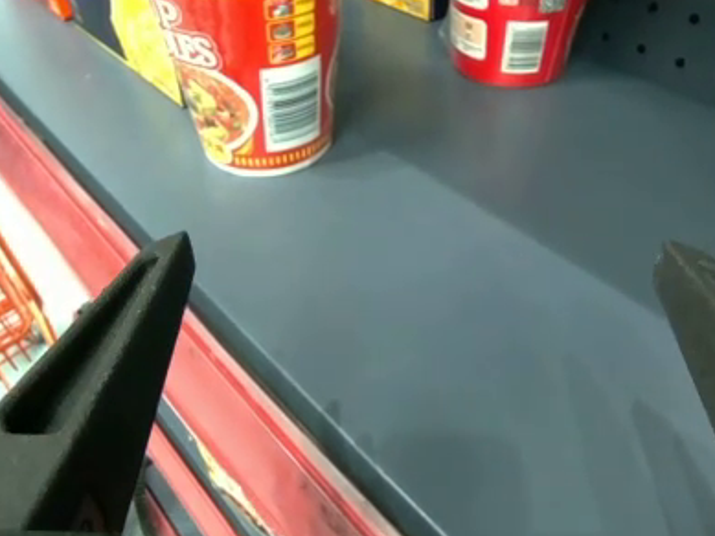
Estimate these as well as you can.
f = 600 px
What's the depth of the spot at pixel 363,57 in this frame? Tell me briefly. Answer: Approximately 35.0 cm.
What's the depth of the spot at pixel 74,92 in this frame? Tell me briefly. Answer: Approximately 33.5 cm.
What's the depth of the spot at pixel 223,199 in this frame? Tell me briefly. Answer: Approximately 25.9 cm.
What's the depth of the spot at pixel 375,314 in this frame? Tell me briefly. Answer: Approximately 20.7 cm.
What's the depth of the spot at pixel 81,28 in this frame? Tell me briefly. Answer: Approximately 39.7 cm.
What's the depth of the spot at pixel 256,303 in this frame? Tell me briefly. Answer: Approximately 21.5 cm.
is the spot at pixel 221,72 closer than 10 cm to the camera Answer: no
